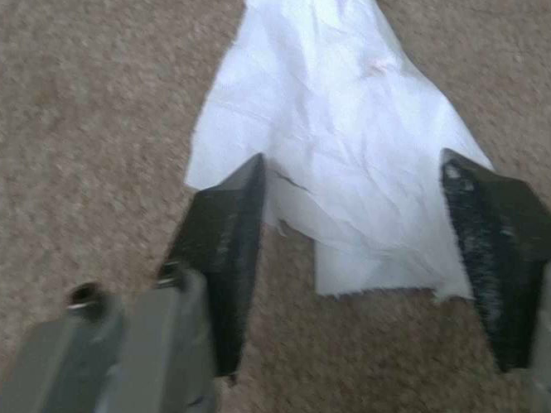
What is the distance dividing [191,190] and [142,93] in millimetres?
38

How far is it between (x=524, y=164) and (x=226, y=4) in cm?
12.7

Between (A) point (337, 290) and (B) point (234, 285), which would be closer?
(B) point (234, 285)

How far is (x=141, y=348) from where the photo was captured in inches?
2.72

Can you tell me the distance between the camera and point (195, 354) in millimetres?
81

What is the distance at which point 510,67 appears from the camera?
0.147 meters

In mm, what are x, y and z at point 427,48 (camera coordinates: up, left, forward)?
(47, -61, 153)

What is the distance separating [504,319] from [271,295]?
0.075 metres

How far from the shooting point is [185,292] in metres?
0.081

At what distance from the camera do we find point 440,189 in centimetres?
12.8

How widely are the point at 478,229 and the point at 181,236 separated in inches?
2.80

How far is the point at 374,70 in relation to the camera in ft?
0.455

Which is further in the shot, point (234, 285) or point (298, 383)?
point (298, 383)

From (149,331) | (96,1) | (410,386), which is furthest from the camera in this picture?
(96,1)

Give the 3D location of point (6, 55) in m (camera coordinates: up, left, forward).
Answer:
(0.047, 0.110, 0.177)

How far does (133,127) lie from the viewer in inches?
6.36

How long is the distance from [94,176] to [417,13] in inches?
5.31

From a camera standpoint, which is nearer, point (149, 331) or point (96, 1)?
point (149, 331)

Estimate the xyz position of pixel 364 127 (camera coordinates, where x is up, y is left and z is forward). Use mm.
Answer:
(21, -31, 137)

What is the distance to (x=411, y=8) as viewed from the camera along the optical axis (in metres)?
0.158

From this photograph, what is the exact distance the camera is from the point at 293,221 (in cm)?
13.6

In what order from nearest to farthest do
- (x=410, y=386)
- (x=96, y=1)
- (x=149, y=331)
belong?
(x=149, y=331)
(x=410, y=386)
(x=96, y=1)

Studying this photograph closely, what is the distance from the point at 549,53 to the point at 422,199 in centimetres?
7.6
